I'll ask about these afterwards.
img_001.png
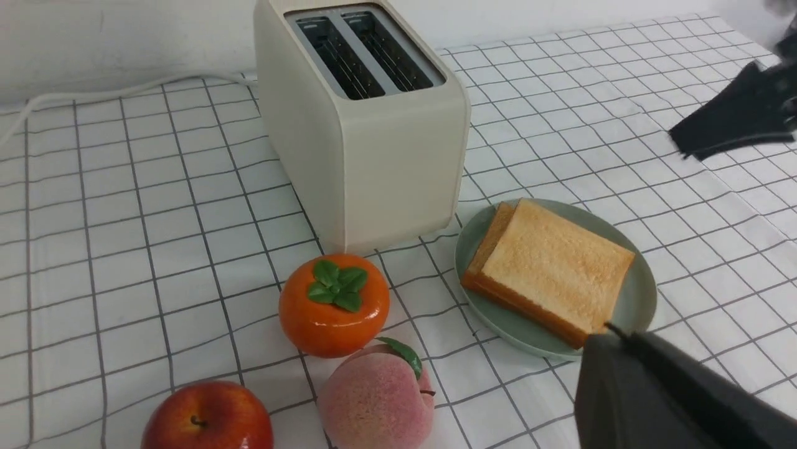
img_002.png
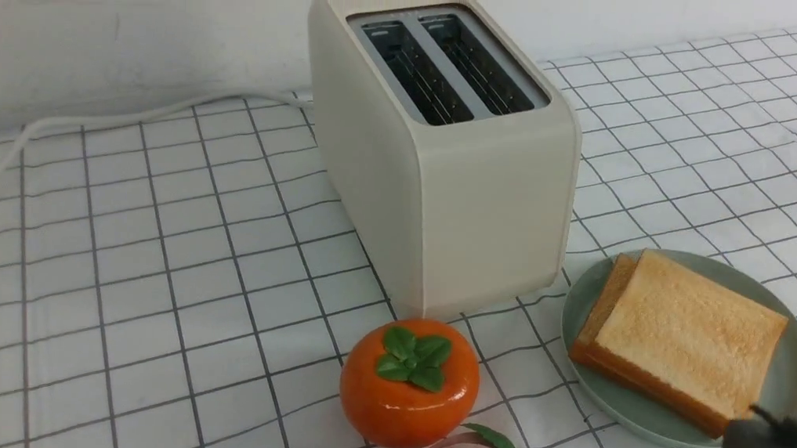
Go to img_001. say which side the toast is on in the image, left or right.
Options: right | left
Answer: right
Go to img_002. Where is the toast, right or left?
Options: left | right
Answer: right
